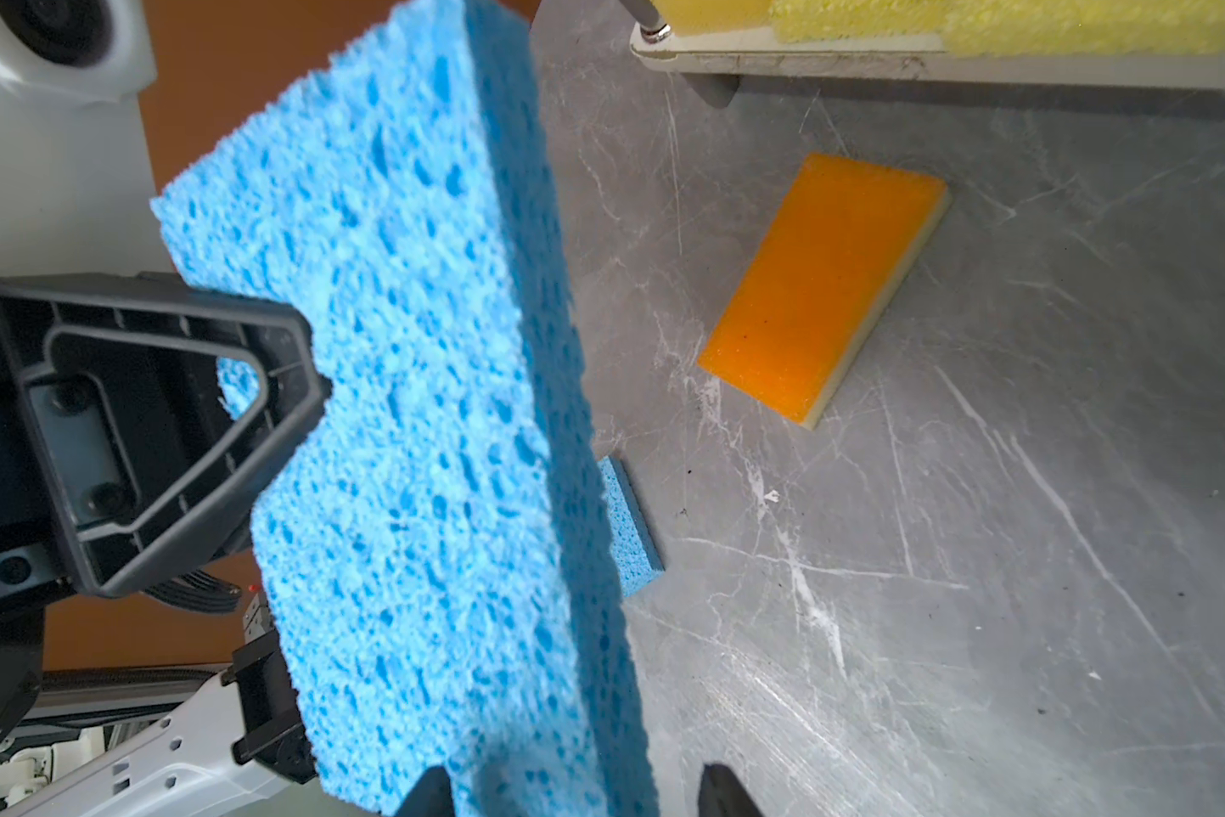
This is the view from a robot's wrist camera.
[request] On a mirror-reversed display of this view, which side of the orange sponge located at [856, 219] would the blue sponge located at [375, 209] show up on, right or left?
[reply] Right
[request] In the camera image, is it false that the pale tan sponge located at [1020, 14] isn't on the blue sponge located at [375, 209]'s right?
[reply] Yes
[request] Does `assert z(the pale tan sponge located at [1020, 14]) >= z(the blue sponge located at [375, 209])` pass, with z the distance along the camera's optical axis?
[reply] Yes
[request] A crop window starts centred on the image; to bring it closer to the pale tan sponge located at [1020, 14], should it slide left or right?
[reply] Right
